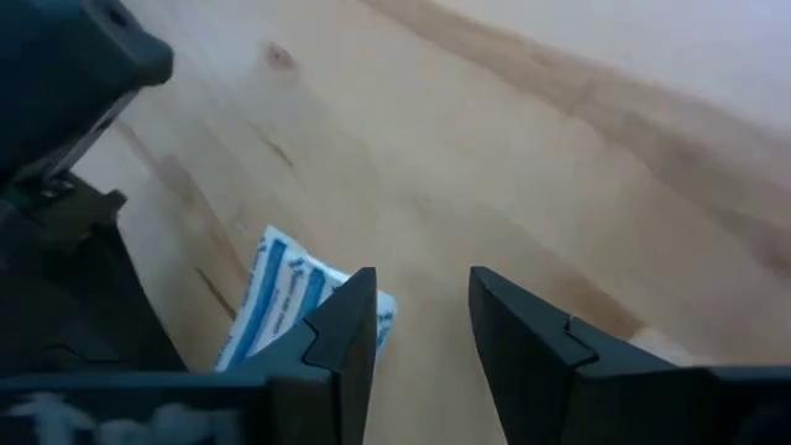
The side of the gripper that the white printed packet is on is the left.
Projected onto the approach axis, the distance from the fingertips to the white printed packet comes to 0.026 m.
